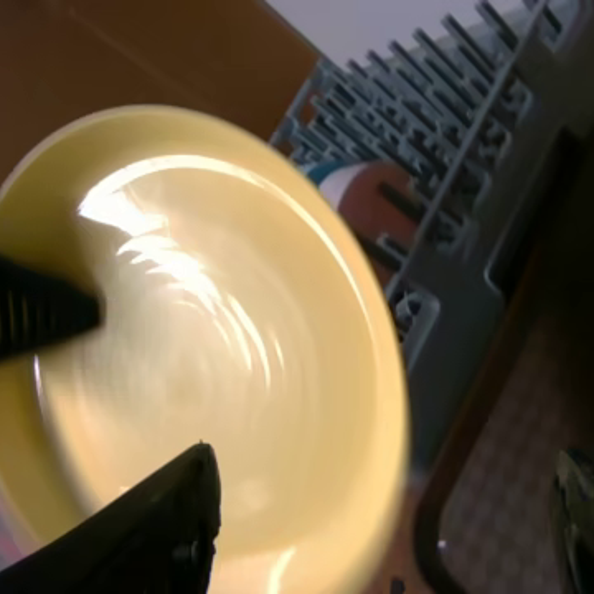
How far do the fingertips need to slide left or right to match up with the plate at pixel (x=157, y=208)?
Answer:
Approximately 8.5 cm to the left.
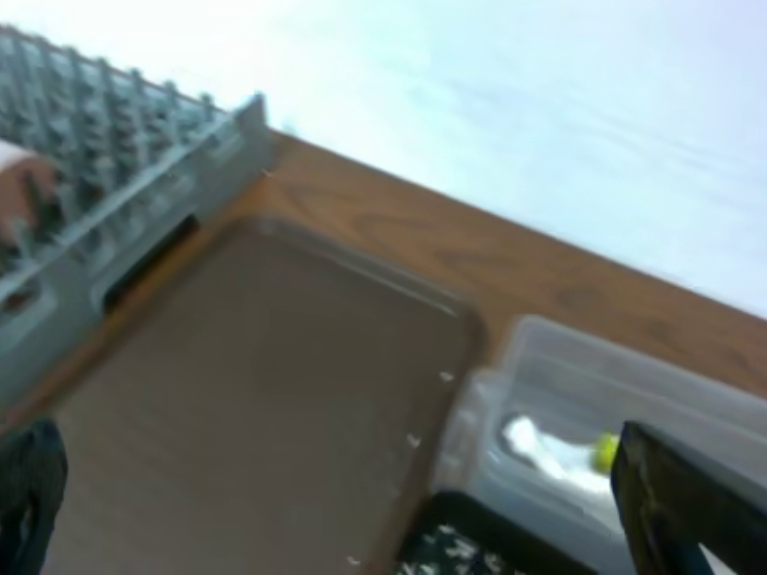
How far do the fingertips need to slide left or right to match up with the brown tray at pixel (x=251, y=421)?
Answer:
Approximately 6.8 cm to the left.
